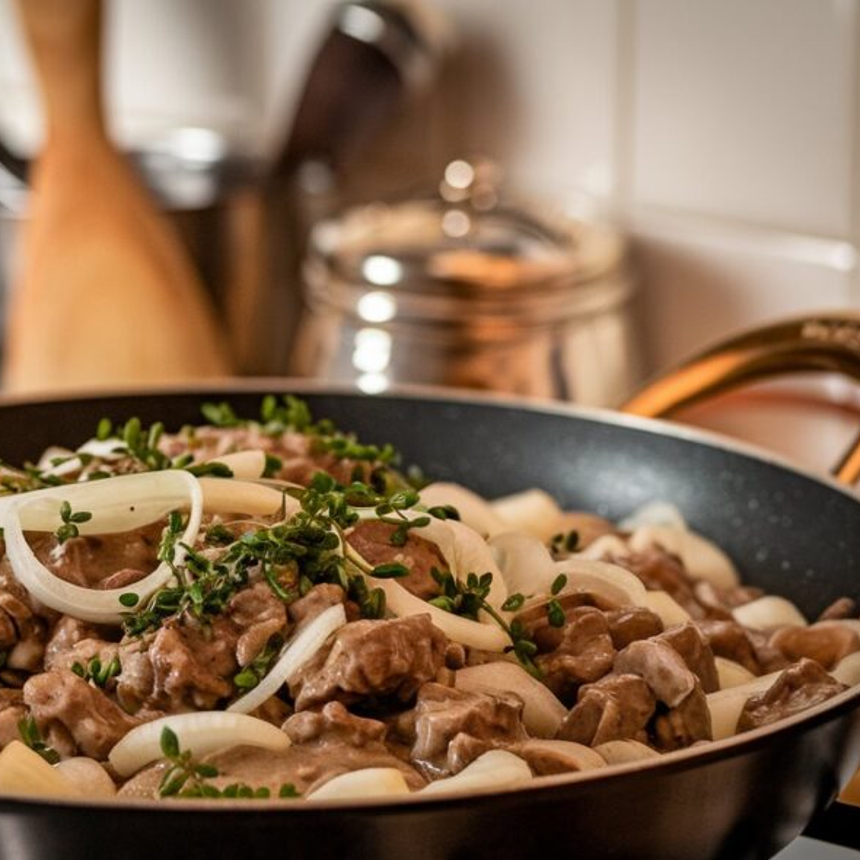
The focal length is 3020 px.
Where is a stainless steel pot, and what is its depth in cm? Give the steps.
Position in the image: (468, 296)
Endpoints: (305, 282), (627, 314)
Apparent size = sqrt((627 - 305)**2 + (314 - 282)**2) = 324 px
Physical size ~ 10.5 cm
Depth = focal length * physical size / apparent size = 3020 * 10.5 / 324 = 97.9 cm
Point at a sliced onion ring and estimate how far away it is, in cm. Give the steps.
Position in the image: (293, 658)
Endpoints: (239, 712), (343, 607)
Apparent size = sqrt((343 - 239)**2 + (712 - 607)**2) = 148 px
Physical size ~ 3.1 cm
Depth = focal length * physical size / apparent size = 3020 * 3.1 / 148 = 63.3 cm
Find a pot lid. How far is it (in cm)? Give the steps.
Position in the image: (465, 241)
Endpoints: (311, 241), (621, 244)
Apparent size = sqrt((621 - 311)**2 + (244 - 241)**2) = 310 px
Physical size ~ 10.1 cm
Depth = focal length * physical size / apparent size = 3020 * 10.1 / 310 = 98.4 cm
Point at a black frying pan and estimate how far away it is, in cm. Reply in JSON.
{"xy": [244, 847], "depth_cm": 56.5}
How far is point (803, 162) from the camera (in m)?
0.97
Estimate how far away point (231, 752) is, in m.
0.62
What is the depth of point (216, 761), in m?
0.62
